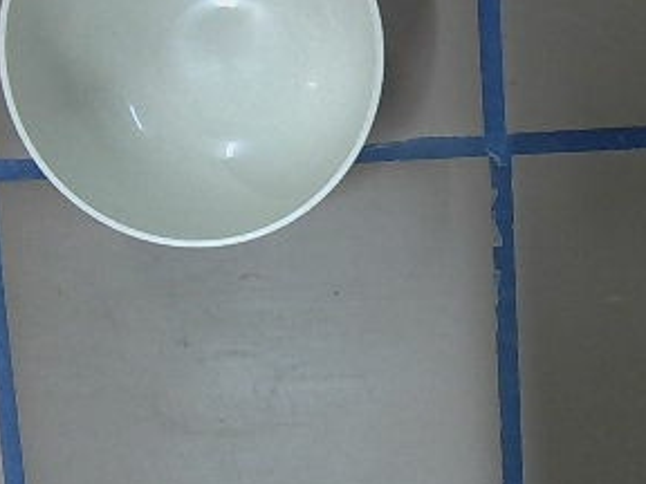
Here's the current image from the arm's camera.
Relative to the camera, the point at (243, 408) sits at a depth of 49.9 centimeters.
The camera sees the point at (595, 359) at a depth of 47.5 centimeters.
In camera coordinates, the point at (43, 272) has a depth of 50.4 centimeters.
